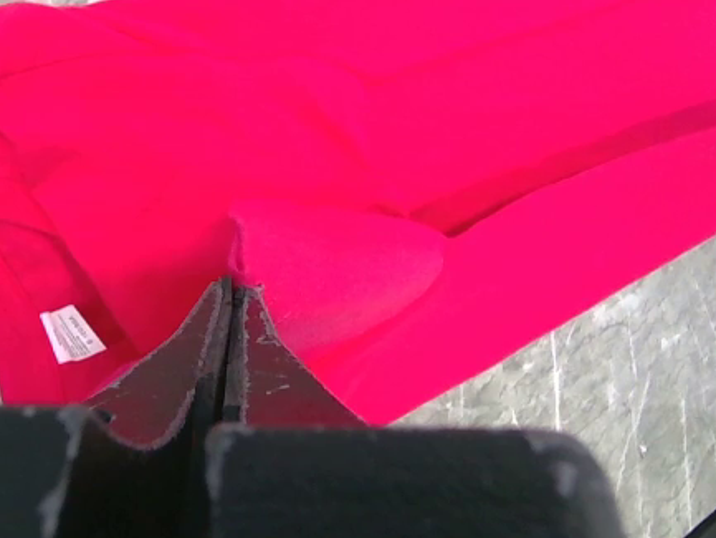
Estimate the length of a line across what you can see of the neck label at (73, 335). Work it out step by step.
Physical size ≈ 2.5 cm
Edges: (63, 308), (83, 359)
Apparent size = sqrt((83 - 63)^2 + (359 - 308)^2) = 55 px
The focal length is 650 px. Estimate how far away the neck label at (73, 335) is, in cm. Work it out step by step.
Distance from the camera = focal length * physical size / apparent size = 650 * 2.5 / 55 = 29.5 cm
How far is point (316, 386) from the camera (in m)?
0.088
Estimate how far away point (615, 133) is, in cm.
47.0
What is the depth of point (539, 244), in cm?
41.1
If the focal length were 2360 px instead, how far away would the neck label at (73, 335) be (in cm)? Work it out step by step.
Distance from the camera = focal length * physical size / apparent size = 2360 * 2.5 / 55 = 107.3 cm
